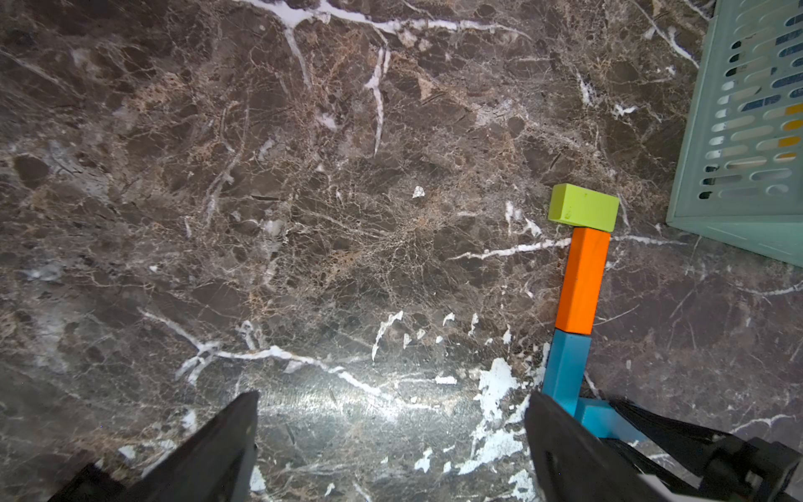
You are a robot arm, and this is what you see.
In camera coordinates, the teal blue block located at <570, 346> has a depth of 26 centimetres.
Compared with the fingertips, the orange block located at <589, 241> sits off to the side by 18 centimetres right.
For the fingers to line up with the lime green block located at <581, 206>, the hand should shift 17 centimetres right.
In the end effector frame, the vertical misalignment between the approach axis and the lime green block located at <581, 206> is 1 centimetre up.
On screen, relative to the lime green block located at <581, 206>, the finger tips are lower.
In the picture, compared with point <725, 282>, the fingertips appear lower.
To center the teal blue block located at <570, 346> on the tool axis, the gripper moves 16 centimetres right and 10 centimetres down.
